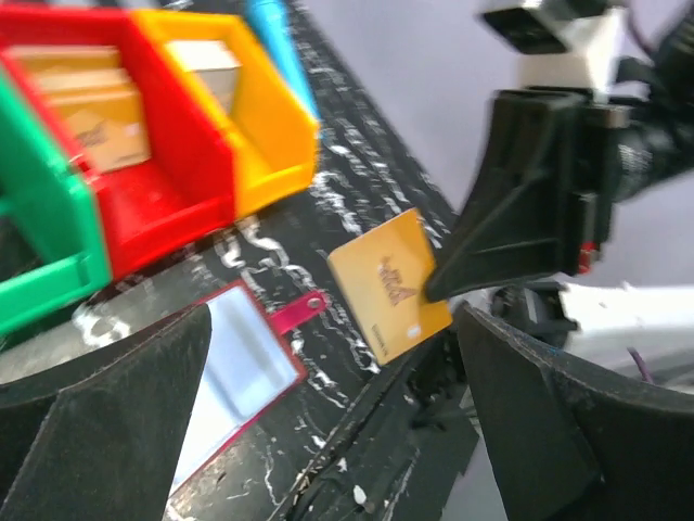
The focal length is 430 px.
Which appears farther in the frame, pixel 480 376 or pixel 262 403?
pixel 262 403

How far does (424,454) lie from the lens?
0.431 metres

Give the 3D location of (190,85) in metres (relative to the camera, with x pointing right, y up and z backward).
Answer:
(-0.119, 0.143, -0.336)

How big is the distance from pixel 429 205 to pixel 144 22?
0.464 metres

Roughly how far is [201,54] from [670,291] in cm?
51.5

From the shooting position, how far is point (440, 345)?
0.513 m

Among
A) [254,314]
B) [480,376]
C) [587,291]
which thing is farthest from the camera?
[587,291]

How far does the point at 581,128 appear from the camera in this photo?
0.214 m

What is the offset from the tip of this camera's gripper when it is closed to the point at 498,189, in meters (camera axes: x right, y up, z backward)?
(0.090, 0.059, -0.084)

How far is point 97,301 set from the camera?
297 mm

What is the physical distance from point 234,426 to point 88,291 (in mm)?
137

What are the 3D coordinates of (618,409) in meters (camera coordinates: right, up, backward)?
(0.044, -0.023, -0.066)

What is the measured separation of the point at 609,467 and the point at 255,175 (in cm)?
42.4

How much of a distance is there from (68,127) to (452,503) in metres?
0.479

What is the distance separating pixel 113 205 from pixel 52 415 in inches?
8.79

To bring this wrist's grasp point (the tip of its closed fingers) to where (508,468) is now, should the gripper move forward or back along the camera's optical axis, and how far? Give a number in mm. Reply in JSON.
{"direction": "back", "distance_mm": 42}

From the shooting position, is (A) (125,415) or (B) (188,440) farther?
(B) (188,440)

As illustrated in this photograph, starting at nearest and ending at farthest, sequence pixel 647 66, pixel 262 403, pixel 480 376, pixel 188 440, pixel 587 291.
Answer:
pixel 480 376 → pixel 647 66 → pixel 188 440 → pixel 262 403 → pixel 587 291

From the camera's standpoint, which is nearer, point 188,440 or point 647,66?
point 647,66

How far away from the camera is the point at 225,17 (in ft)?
1.355

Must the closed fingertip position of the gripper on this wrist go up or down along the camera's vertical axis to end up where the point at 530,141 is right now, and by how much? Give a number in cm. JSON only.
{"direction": "up", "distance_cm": 8.1}

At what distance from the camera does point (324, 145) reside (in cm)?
56.2

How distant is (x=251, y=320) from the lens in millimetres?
358

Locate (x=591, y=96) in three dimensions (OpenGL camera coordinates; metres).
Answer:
(0.127, 0.084, -0.211)

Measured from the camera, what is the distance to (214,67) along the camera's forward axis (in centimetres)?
39.9

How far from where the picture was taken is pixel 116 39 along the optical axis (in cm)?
33.4

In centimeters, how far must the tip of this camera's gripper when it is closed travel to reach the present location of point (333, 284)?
30.7
